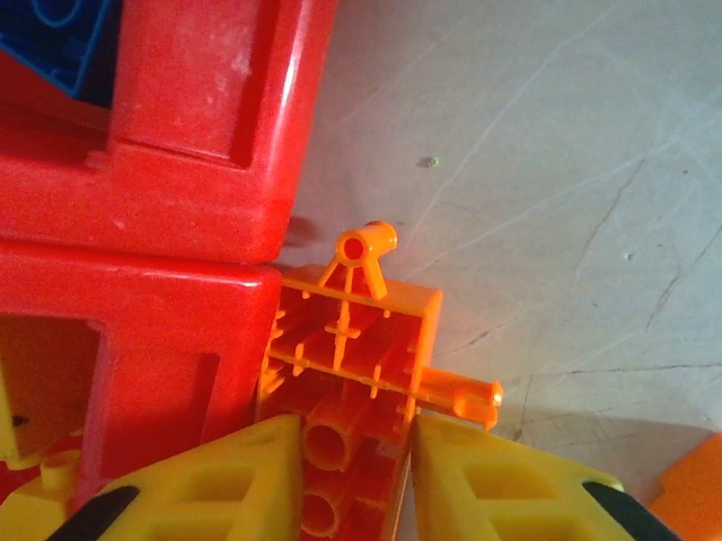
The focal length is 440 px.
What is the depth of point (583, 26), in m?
0.08
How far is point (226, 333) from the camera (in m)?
0.08
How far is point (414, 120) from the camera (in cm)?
9.5
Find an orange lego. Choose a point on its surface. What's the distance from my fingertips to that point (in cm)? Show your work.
Where the fingertips would meet: pixel (358, 439), depth ~ 9.3 cm
Orange lego: pixel (354, 331), depth ~ 8.0 cm
Ahead = object depth - fingertip depth = 8.0 - 9.3 = -1.3 cm
Right of the fingertips ~ -0.1 cm
Down from the fingertips ~ -2.4 cm
Total distance = sqrt(ahead**2 + right**2 + down**2) = sqrt((-1.3)**2 + (-0.1)**2 + (-2.4)**2) = 2.7 cm
